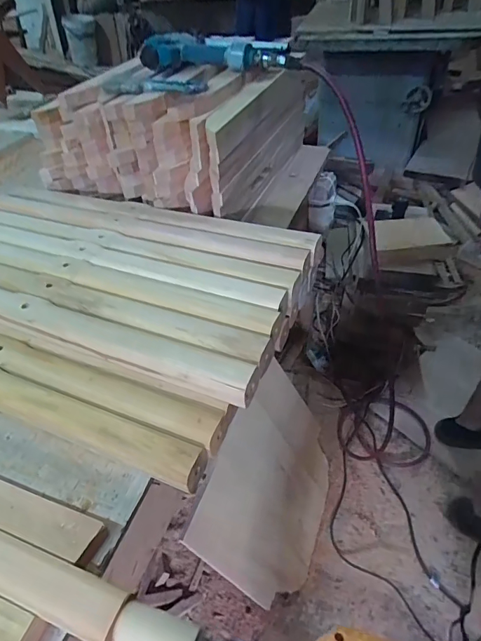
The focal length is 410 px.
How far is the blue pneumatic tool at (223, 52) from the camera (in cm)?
79.9
